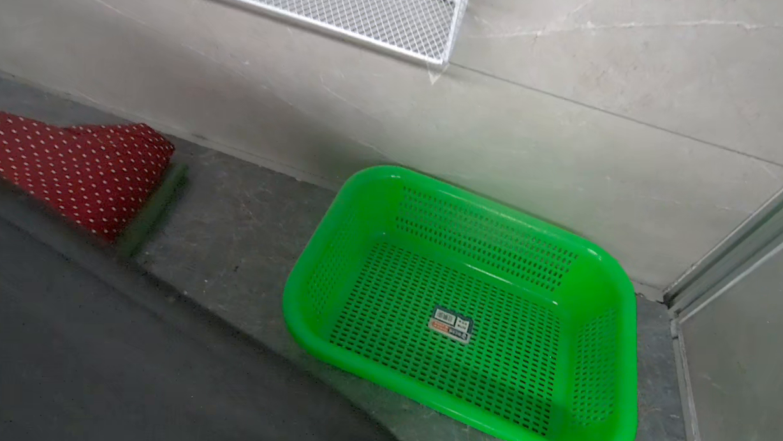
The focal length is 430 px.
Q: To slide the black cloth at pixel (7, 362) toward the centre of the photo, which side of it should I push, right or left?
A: left
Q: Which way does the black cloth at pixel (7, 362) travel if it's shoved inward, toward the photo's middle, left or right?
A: right
